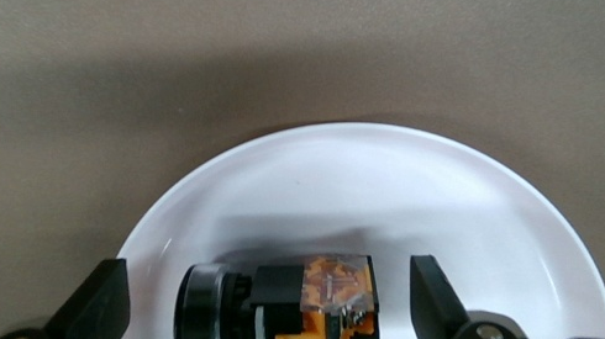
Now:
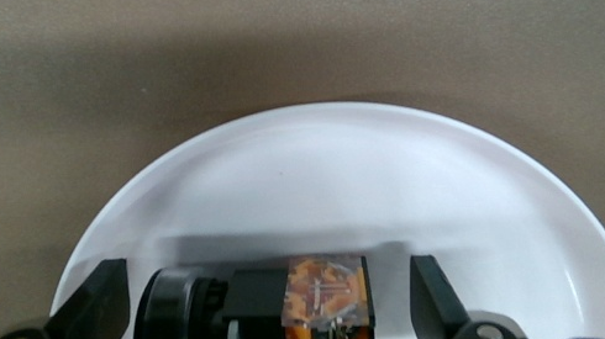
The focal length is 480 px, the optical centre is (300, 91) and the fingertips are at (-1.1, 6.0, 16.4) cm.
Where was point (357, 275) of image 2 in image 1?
[363, 271]
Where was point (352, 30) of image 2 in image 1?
[360, 59]
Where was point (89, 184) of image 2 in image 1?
[132, 191]
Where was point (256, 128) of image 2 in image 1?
[277, 144]
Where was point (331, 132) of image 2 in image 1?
[342, 147]
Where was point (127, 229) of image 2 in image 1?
[167, 230]
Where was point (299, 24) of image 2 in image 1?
[314, 54]
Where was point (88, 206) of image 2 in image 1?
[130, 211]
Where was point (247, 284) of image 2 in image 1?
[269, 278]
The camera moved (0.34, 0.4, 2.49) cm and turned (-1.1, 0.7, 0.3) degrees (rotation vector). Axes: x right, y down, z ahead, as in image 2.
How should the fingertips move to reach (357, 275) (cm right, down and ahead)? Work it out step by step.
Same point in image 1: (363, 271)
Lens distortion: small
Without the rotation = (363, 271) rotated by (1.1, -0.7, -0.3) degrees = (358, 260)
Disparity in y = 260 - 275 = -15 px
Pixels from centre = 260 - 91 = 169 px
Depth = (focal length * move down - pixels from centre * move ahead) / disparity = (480 * 0.4 - 169 * 2.49) / (-15) = (192 - 420.81) / (-15) = -228.81 / (-15) = 15.3 cm
Right of the camera = (x - centre x) * depth / focal length = (357 - 300) * 15.3 / 480 = 1.8 cm
Down from the camera = (y - centre y) * depth / focal length = (275 - 91) * 15.3 / 480 = 5.9 cm
Offset = (right, down, depth) - fingertips = (1.8, 5.9, 15.3) - (-1.1, 6.0, 16.4) = (2.9, -0.1, -1.1) cm
Between the fingers? maybe
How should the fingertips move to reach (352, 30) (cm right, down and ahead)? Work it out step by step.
Same point in image 1: (360, 59)
Lens distortion: small
Without the rotation = (360, 59) rotated by (1.1, -0.7, -0.3) degrees = (354, 49)
Disparity in y = 49 - 30 = 19 px
Pixels from centre = 49 - 91 = -42 px
Depth = (focal length * move down - pixels from centre * move ahead) / disparity = (480 * 0.4 - (-42) * 2.49) / 19 = (192 - (-104.58)) / 19 = 296.58 / 19 = 15.6 cm
Right of the camera = (x - centre x) * depth / focal length = (352 - 300) * 15.6 / 480 = 1.7 cm
Down from the camera = (y - centre y) * depth / focal length = (30 - 91) * 15.6 / 480 = -2.0 cm
Offset = (right, down, depth) - fingertips = (1.7, -2.0, 15.6) - (-1.1, 6.0, 16.4) = (2.8, -8.0, -0.8) cm
Between the fingers? no
